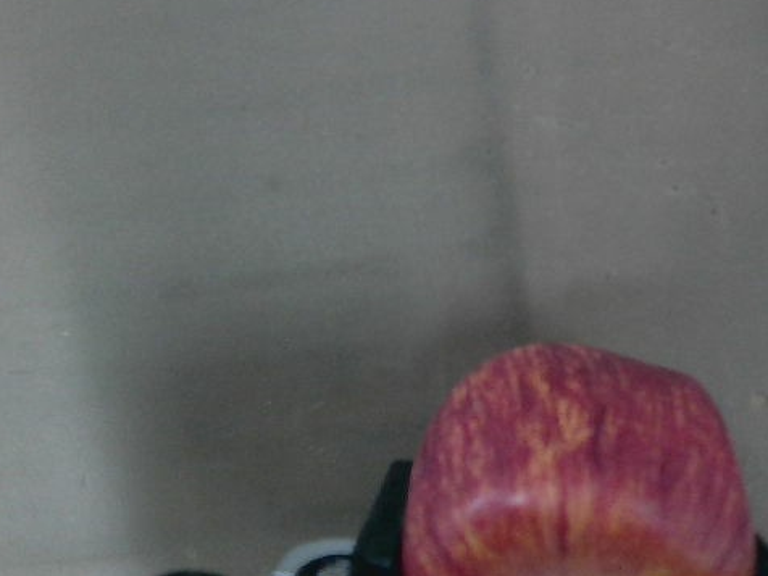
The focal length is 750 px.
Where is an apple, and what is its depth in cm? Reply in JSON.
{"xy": [578, 510], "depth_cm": 10.0}
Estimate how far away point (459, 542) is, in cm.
10.4
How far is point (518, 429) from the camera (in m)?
0.11
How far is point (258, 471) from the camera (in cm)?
16.4
